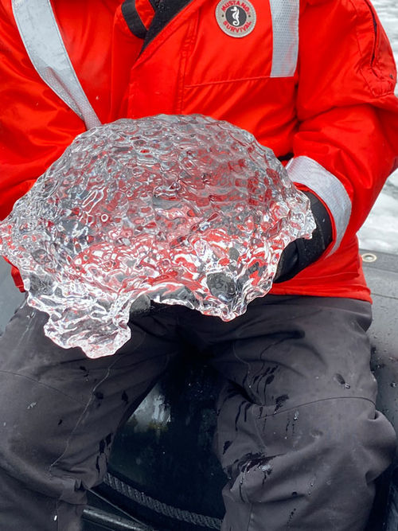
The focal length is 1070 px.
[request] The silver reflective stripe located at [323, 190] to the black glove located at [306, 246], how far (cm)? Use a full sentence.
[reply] The distance of the silver reflective stripe located at [323, 190] from the black glove located at [306, 246] is about 10.5 centimetres.
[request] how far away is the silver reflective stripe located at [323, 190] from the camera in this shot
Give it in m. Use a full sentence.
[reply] From the lens, the silver reflective stripe located at [323, 190] is about 1.679 metres away.
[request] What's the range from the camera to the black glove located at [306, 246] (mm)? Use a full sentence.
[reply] From the viewpoint of this photo, the black glove located at [306, 246] is 1631 millimetres away.
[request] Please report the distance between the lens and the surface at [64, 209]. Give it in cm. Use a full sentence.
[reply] The distance from the camera to the surface at [64, 209] is 155.0 centimetres.
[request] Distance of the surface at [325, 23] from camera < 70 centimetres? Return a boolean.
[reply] false
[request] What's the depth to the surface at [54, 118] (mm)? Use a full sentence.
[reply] The z-distance from the camera to the surface at [54, 118] is 1798 millimetres.
